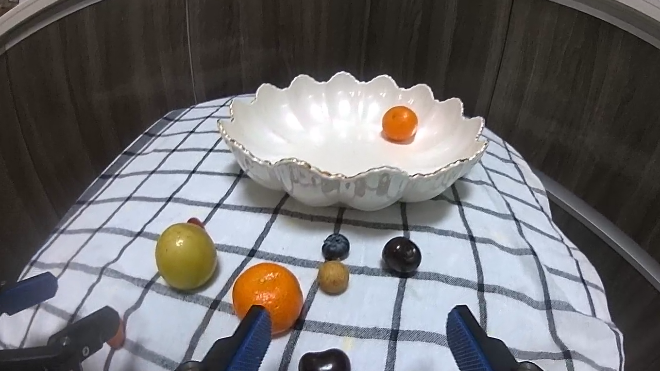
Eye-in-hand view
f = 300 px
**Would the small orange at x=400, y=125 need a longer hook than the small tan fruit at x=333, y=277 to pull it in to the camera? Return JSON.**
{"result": "yes"}

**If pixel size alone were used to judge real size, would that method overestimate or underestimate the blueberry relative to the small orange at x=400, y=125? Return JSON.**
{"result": "overestimate"}

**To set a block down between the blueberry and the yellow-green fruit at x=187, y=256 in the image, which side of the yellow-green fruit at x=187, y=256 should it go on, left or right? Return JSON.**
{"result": "right"}

